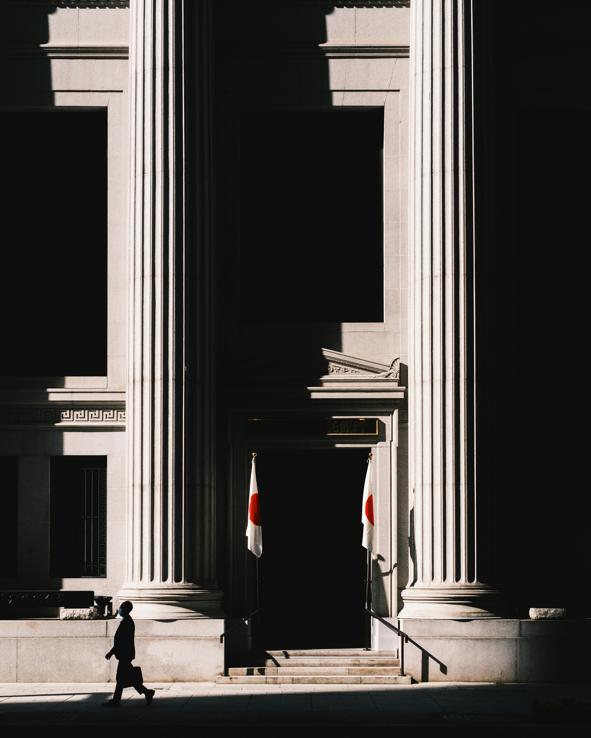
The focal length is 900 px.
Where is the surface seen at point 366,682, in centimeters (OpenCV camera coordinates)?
(142, 624, 1788)

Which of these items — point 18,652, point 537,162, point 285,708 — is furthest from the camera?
point 537,162

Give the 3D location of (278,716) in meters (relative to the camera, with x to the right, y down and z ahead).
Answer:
(-0.29, 5.72, 14.77)

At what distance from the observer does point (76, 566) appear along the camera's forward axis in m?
20.6

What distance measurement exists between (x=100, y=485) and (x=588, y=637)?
11.2 metres

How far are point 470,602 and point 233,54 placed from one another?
45.0 feet

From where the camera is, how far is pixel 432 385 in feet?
63.9

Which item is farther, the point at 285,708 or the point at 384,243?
the point at 384,243

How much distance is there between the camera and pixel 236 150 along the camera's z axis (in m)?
21.5

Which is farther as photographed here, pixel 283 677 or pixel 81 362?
pixel 81 362

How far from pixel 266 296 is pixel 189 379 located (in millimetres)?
3249

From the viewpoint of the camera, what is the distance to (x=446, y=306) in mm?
19469

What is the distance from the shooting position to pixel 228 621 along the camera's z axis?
19516 millimetres

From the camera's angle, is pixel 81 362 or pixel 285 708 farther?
pixel 81 362

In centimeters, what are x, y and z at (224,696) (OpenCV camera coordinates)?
(-132, 607, 1662)

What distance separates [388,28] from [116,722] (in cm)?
1650

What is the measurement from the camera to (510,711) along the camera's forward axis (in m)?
15.1

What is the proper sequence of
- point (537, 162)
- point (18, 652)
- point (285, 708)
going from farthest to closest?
point (537, 162) → point (18, 652) → point (285, 708)

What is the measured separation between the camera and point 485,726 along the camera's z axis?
46.0ft

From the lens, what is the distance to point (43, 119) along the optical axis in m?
22.0

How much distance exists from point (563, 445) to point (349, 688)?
24.8ft

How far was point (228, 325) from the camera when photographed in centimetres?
2116

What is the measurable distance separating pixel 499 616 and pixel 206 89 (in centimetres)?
1318
